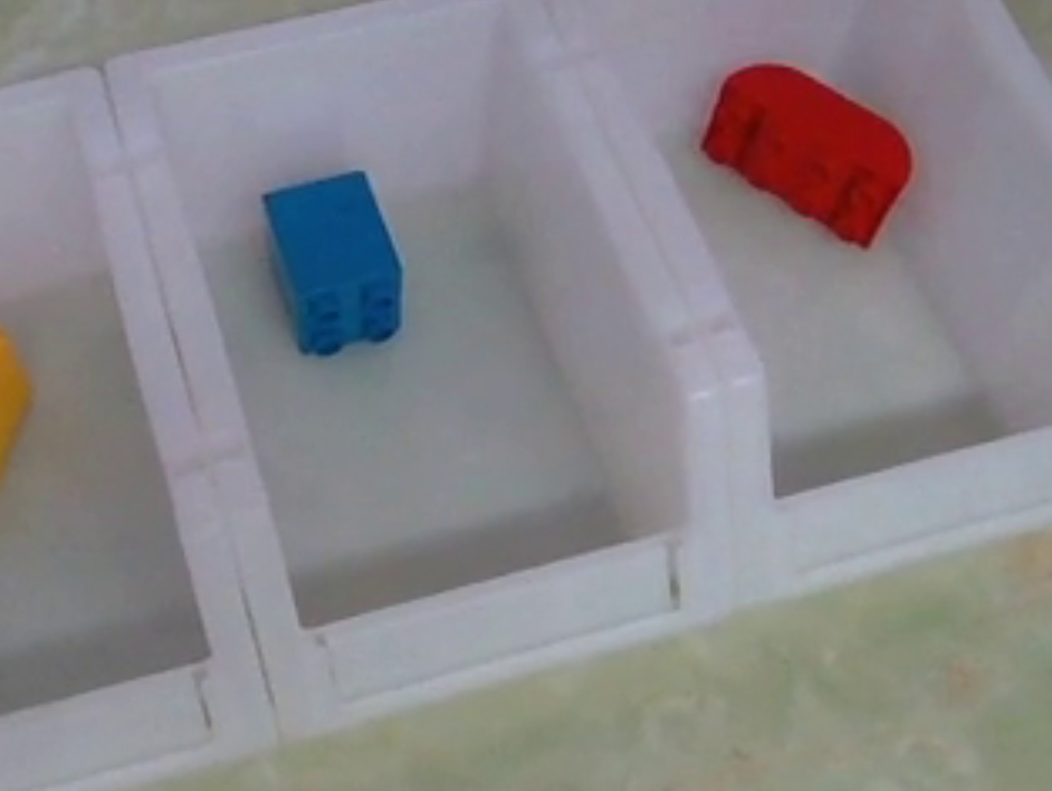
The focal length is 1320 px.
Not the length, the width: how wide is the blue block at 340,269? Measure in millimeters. approximately 35 mm
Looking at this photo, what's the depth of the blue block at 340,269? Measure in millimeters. approximately 376 mm
